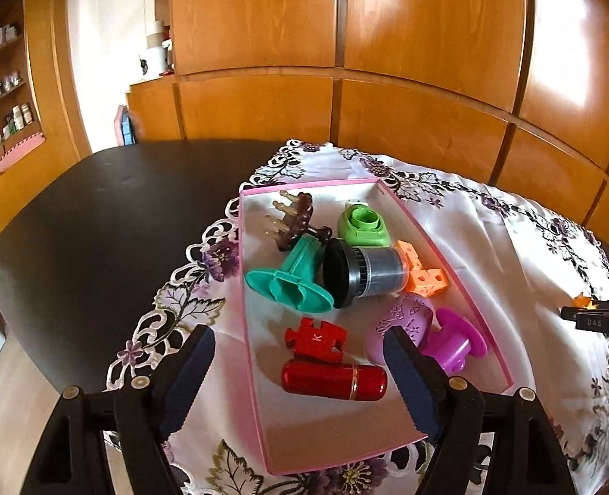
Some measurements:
### How do point (363, 79) and point (145, 308) compare, which is closer to the camera? Tell me briefly.
Should be point (145, 308).

### What is the depth value of point (112, 72)? Tell me briefly.
Around 96.2 centimetres.

### whether point (163, 259) is farther from the viewer than point (485, 386)
(yes/no)
yes

### How far away does point (299, 466) sit from the point where this was shot? Tell me briefly.
Approximately 13.1 centimetres.

### What's the depth to point (373, 148)? Answer in a sentence.
That's 53.6 centimetres.

